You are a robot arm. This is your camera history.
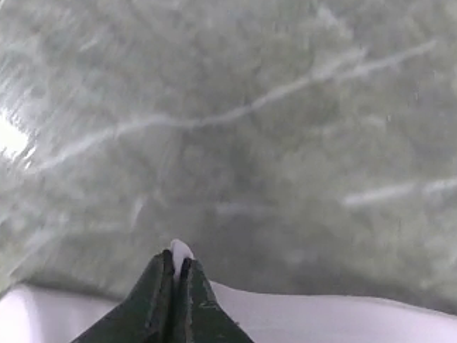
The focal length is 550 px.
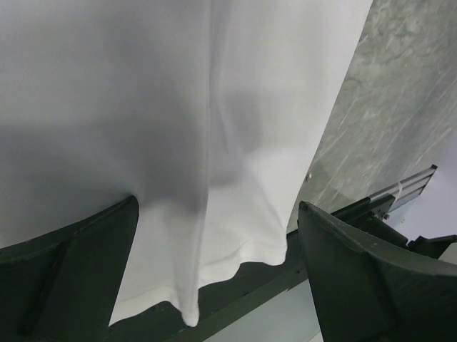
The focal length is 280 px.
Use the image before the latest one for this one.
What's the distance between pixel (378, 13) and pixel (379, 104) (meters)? 0.028 m.
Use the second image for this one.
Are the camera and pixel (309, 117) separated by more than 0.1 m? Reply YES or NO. YES.
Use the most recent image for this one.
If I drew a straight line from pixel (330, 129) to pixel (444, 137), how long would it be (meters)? 0.381 m.
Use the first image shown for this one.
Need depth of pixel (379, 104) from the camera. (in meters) 0.181 m.
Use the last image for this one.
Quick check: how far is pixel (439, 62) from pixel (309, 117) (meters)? 0.213 m.
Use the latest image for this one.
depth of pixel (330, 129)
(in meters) 0.236 m.
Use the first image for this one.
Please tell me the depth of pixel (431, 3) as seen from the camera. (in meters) 0.173 m.
